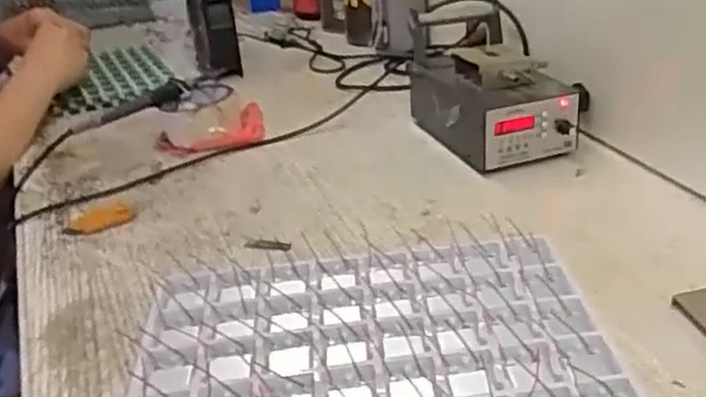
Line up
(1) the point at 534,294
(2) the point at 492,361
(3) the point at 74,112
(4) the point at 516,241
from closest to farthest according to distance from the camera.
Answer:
(2) the point at 492,361, (1) the point at 534,294, (4) the point at 516,241, (3) the point at 74,112

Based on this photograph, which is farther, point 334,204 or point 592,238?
point 334,204

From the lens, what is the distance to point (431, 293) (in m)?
0.544

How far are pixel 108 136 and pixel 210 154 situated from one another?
0.124 m

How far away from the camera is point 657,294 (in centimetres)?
52.3

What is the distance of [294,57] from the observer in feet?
3.687

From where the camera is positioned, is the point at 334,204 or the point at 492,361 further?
the point at 334,204

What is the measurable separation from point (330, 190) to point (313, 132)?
0.532ft

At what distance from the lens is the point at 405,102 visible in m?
0.918

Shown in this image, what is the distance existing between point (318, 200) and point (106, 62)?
0.521 m

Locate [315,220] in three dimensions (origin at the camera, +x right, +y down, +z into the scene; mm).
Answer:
(-32, 20, 671)

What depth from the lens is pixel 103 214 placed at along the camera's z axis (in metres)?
0.699

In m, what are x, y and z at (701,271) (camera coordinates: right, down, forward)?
(0.266, 0.055, 0.536)

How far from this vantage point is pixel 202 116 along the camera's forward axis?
2.721ft

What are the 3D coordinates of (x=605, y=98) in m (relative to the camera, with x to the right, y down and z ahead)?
(0.267, -0.106, 0.765)

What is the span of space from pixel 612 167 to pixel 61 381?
0.526 metres

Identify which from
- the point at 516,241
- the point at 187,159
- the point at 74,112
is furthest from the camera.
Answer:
the point at 74,112

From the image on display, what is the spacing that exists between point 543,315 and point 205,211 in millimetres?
354

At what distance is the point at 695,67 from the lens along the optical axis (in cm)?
68.4

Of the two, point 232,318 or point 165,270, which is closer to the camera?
point 232,318

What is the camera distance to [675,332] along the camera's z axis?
0.481 metres

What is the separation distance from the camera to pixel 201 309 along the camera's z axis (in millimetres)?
546

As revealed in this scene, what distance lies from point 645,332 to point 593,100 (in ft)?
1.155
